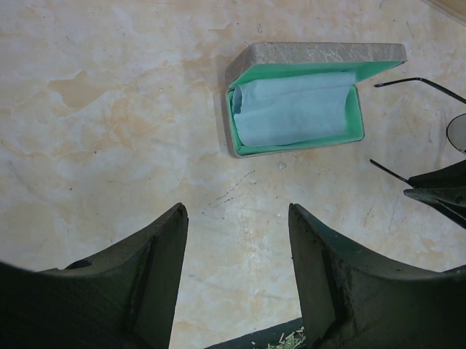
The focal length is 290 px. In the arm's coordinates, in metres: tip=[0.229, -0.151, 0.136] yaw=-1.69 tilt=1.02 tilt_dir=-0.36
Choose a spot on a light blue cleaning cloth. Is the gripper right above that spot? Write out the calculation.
Light blue cleaning cloth: pixel (282, 110)
Going straight down, the gripper lands at: (193, 208)
Error right in the picture ≈ 0.090 m
Error up in the picture ≈ 0.100 m
Picture right, in the arm's axes = (cos(yaw), sin(yaw)) = (cos(-1.69), sin(-1.69)) = (-0.119, -0.993)
Picture up, in the arm's axes = (-sin(yaw), cos(yaw)) = (0.993, -0.119)
Move = error right * picture right + error up * picture up = 0.090 * (-0.119, -0.993) + 0.100 * (0.993, -0.119) = (0.089, -0.101) m
Goal = tip + move = (0.229, -0.151) + (0.089, -0.101) = (0.318, -0.252) m
Length of the move = sqrt(0.089^2 + (-0.101)^2) = 0.135 m
Lined up (within 0.02 m)? 0.135 >= 0.02, so no
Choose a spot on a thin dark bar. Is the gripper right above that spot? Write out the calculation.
Thin dark bar: pixel (429, 83)
Going straight down, the gripper lands at: (193, 208)
Error right in the picture ≈ 0.322 m
Error up in the picture ≈ 0.167 m
Picture right, in the arm's axes = (cos(yaw), sin(yaw)) = (cos(-1.69), sin(-1.69)) = (-0.119, -0.993)
Picture up, in the arm's axes = (-sin(yaw), cos(yaw)) = (0.993, -0.119)
Move = error right * picture right + error up * picture up = 0.322 * (-0.119, -0.993) + 0.167 * (0.993, -0.119) = (0.128, -0.340) m
Goal = tip + move = (0.229, -0.151) + (0.128, -0.340) = (0.357, -0.491) m
Length of the move = sqrt(0.128^2 + (-0.340)^2) = 0.363 m
Lined up (within 0.02 m)? 0.363 >= 0.02, so no
